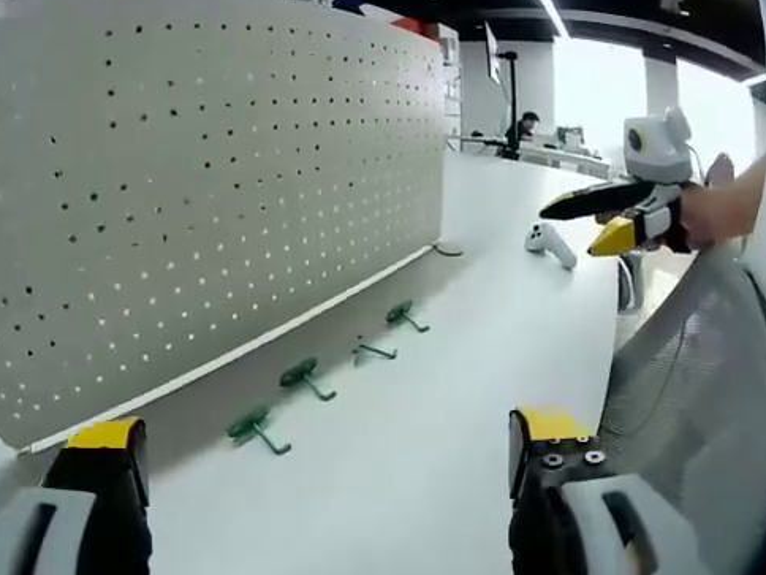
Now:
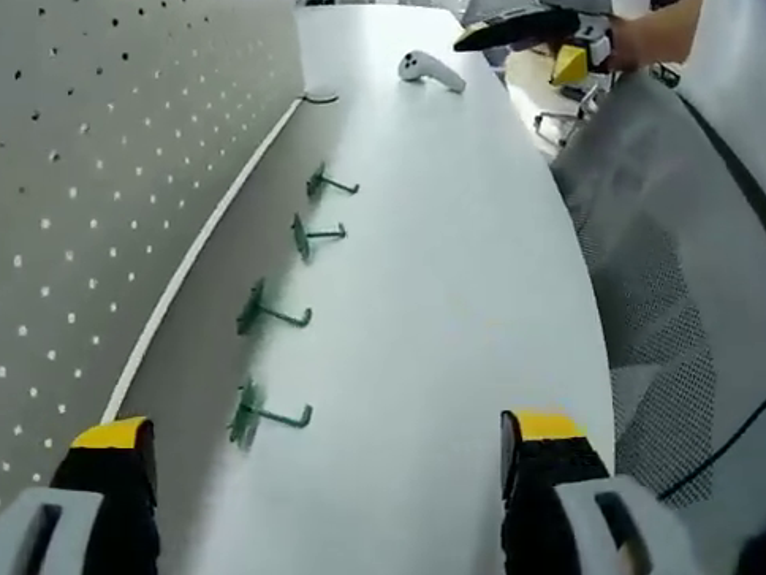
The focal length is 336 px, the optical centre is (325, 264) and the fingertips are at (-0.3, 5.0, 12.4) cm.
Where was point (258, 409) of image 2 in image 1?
[259, 430]
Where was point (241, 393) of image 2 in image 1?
[255, 414]
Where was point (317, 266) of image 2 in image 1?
[361, 370]
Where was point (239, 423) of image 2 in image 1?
[242, 430]
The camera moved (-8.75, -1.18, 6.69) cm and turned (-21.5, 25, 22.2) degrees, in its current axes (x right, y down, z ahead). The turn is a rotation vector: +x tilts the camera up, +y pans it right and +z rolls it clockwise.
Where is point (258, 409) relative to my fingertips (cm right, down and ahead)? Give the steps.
In image 1: (259, 430)
Lens distortion: too large to triangulate
Depth by eye ≈ 19.2 cm
Right of the camera ≈ -4.2 cm
Down from the camera ≈ 9.0 cm
From the fingertips = (right, down, depth) - fingertips = (-4.2, 9.0, 19.2) - (-0.3, 5.0, 12.4) = (-3.9, 4.0, 6.8) cm
Between the fingers? no
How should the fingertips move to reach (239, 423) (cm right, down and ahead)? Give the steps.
In image 1: (242, 430)
Lens distortion: too large to triangulate
Depth by eye ≈ 18.1 cm
Right of the camera ≈ -5.2 cm
Down from the camera ≈ 9.5 cm
From the fingertips = (right, down, depth) - fingertips = (-5.2, 9.5, 18.1) - (-0.3, 5.0, 12.4) = (-4.9, 4.5, 5.7) cm
Between the fingers? no
